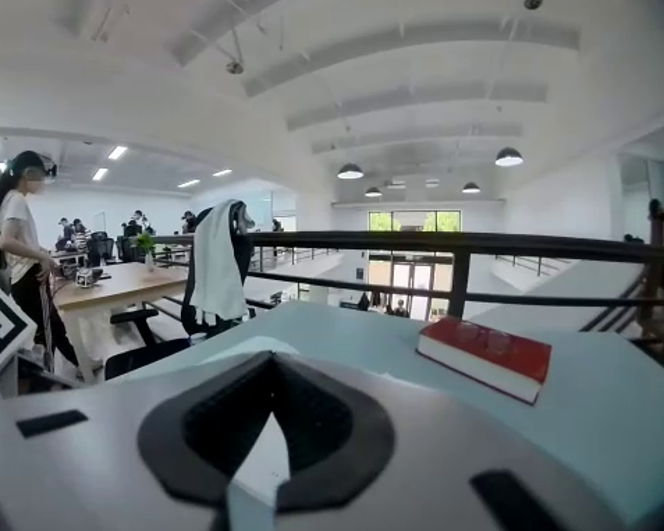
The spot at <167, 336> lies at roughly 147.9 cm from the camera.
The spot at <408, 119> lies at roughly 404.0 cm from the camera.
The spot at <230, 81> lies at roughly 245.6 cm from the camera.
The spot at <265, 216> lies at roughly 516.5 cm from the camera.
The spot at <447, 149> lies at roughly 501.4 cm from the camera.
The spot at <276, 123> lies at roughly 406.9 cm from the camera.
